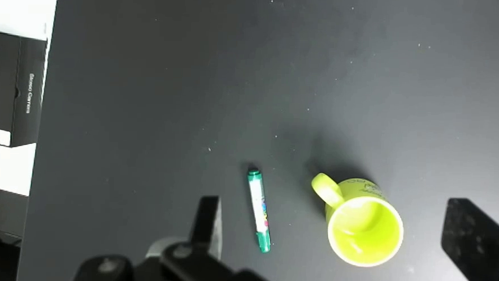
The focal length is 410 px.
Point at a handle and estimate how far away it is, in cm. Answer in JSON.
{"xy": [328, 190], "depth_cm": 49.1}
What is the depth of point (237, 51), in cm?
54.6
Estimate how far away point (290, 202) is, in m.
0.58
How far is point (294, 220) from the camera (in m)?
0.59
